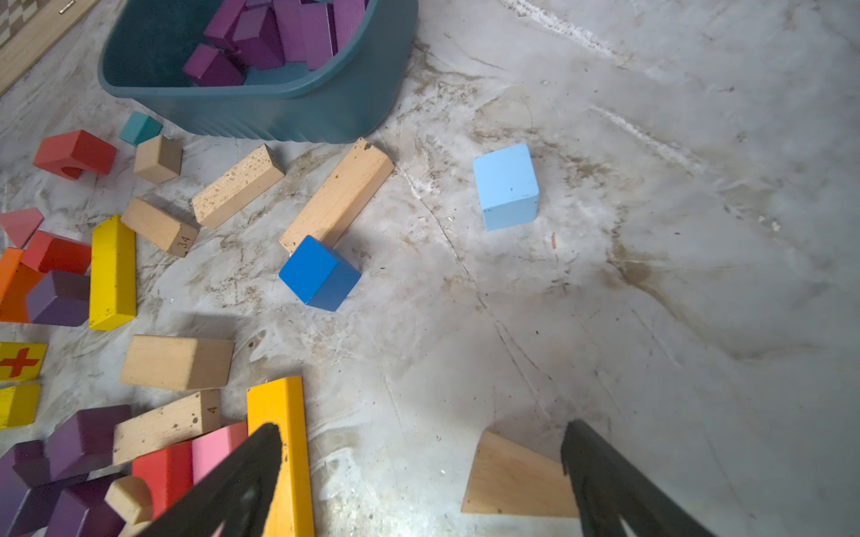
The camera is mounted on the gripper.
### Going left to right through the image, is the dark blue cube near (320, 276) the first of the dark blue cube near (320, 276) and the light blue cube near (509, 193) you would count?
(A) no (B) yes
B

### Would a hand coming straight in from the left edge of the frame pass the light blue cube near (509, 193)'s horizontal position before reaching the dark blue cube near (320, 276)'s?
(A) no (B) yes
A

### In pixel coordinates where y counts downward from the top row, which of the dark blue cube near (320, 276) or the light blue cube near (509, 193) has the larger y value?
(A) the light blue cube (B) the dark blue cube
B

